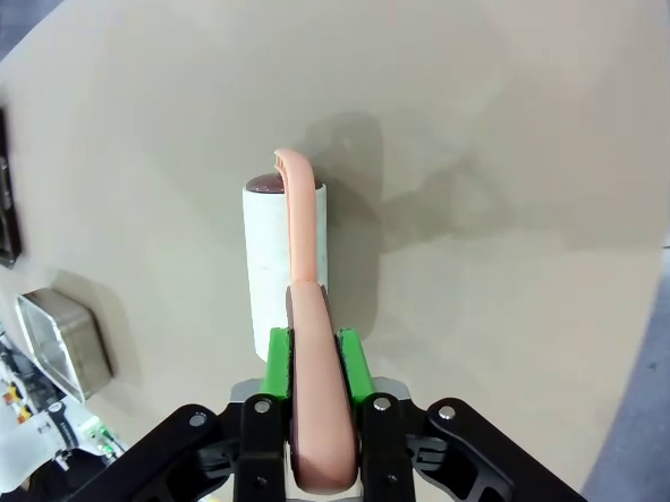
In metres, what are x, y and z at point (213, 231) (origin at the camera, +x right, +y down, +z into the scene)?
(-0.088, -0.014, 0.290)

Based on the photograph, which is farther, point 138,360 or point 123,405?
point 123,405

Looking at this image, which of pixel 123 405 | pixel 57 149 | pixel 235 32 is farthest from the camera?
pixel 123 405

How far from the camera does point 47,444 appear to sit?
2.361 feet

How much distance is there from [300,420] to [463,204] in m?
0.137

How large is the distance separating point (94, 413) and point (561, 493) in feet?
2.293

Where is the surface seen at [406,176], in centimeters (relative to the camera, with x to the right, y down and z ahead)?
(3.7, -3.9, 21.0)

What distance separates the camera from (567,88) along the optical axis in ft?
0.516

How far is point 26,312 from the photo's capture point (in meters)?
0.483

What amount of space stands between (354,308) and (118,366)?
1.175ft

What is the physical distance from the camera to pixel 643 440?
0.178 metres

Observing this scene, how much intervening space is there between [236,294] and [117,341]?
232 millimetres

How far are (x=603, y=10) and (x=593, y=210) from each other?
0.314 feet

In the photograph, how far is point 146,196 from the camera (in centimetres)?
31.8

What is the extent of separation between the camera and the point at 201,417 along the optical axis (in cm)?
10.2

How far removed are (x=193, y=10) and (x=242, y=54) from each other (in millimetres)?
62

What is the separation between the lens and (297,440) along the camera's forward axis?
0.104 m

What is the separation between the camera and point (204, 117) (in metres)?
0.264

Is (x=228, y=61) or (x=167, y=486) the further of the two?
(x=228, y=61)

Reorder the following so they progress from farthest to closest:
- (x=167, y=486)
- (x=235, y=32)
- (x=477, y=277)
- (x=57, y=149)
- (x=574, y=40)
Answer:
(x=57, y=149) → (x=235, y=32) → (x=477, y=277) → (x=574, y=40) → (x=167, y=486)

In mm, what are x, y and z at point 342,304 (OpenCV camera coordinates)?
(5, 33, 253)

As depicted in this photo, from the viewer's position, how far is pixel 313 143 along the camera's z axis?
230 millimetres

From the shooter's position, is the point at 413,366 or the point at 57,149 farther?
the point at 57,149
